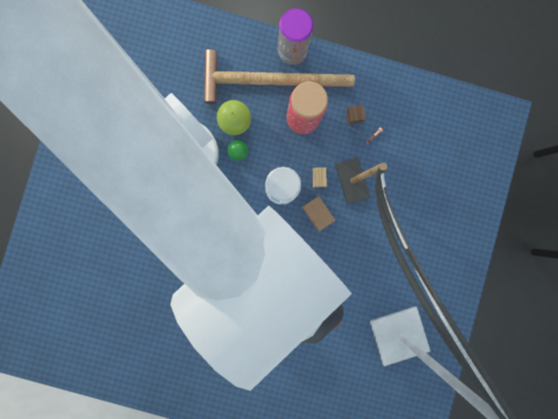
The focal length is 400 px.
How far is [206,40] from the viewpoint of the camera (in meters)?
0.886

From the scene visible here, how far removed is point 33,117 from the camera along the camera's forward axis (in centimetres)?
24.3

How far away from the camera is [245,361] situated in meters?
0.303

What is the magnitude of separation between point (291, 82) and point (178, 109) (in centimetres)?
30.3

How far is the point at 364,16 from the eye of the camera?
1557 mm

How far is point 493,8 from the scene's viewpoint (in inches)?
61.99

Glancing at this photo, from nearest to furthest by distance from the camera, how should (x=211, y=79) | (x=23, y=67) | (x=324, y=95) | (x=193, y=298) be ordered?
(x=23, y=67), (x=193, y=298), (x=324, y=95), (x=211, y=79)

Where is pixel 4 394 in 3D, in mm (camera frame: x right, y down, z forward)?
(-532, 359, 779)

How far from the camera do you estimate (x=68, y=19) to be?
23.7 cm

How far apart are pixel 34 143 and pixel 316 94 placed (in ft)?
4.067

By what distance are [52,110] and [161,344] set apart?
724mm

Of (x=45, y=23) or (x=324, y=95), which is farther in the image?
(x=324, y=95)

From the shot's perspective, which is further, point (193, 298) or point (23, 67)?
point (193, 298)

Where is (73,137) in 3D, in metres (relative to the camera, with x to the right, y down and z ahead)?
(-0.126, -0.044, 0.247)

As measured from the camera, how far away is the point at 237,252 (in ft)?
0.963

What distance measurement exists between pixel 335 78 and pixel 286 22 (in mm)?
163

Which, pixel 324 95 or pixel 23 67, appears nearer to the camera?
pixel 23 67

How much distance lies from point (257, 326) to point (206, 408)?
672 mm

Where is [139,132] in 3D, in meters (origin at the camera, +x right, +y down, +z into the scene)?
(-0.089, -0.049, 0.256)

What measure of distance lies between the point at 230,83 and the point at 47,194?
1.513 ft

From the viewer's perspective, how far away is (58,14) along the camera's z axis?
233 millimetres

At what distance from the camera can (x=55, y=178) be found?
866 mm

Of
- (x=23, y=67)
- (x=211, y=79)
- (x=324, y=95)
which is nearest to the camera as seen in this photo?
(x=23, y=67)
